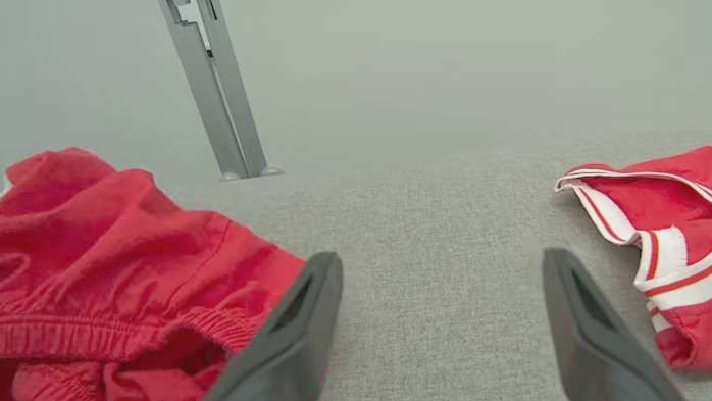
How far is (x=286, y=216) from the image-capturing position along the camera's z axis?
399 millimetres

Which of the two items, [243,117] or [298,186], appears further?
[243,117]

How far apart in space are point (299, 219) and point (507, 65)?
0.505m

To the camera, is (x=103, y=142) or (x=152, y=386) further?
(x=103, y=142)

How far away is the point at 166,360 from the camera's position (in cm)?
23.6

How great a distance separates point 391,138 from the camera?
813 mm

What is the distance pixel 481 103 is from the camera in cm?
78.2

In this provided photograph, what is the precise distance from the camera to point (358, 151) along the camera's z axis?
2.701 feet

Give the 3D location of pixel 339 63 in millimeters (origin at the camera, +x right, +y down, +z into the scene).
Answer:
(-23, -199, 759)

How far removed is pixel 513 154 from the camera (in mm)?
458

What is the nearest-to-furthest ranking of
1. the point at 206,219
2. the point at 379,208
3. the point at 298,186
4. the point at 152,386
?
the point at 152,386, the point at 206,219, the point at 379,208, the point at 298,186

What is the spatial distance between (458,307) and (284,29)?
0.575 m

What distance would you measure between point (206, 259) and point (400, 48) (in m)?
0.559

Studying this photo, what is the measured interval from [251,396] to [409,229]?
0.281 metres

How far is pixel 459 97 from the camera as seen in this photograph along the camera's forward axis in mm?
778

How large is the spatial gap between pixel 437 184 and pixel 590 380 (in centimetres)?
34.1

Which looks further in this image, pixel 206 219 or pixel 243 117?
pixel 243 117

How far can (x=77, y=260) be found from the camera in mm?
245

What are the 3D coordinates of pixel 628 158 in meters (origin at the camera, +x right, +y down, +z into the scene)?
(0.236, -0.037, 0.413)

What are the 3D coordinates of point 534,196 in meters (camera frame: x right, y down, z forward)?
(0.134, -0.003, 0.367)

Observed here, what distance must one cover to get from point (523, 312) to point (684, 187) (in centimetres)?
13.8

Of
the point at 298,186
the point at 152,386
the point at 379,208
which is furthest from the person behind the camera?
the point at 298,186

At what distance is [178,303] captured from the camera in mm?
237
